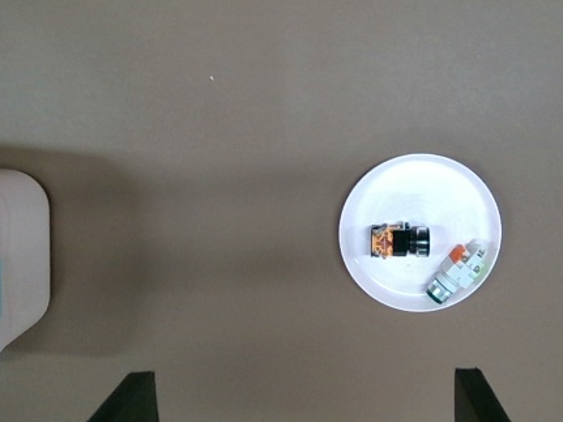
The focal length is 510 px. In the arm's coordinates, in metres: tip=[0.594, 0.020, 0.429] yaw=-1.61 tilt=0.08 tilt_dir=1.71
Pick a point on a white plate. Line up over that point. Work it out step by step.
White plate: pixel (421, 190)
Where the gripper would land: (353, 200)
Offset right in the picture ≈ 0.079 m
Offset up in the picture ≈ 0.010 m
Picture right, in the arm's axes = (cos(yaw), sin(yaw)) = (cos(-1.61), sin(-1.61)) = (-0.039, -0.999)
Picture up, in the arm's axes = (-sin(yaw), cos(yaw)) = (0.999, -0.039)
Move = offset right · picture right + offset up · picture up = 0.079 · (-0.039, -0.999) + 0.010 · (0.999, -0.039) = (0.007, -0.079) m
New position = tip + move = (0.594, 0.020) + (0.007, -0.079) = (0.601, -0.059) m
Distance to move = √(0.007² + (-0.079)²) = 0.079 m
Lined up before the move (within 0.02 m)? 0.079 ≥ 0.02, so no
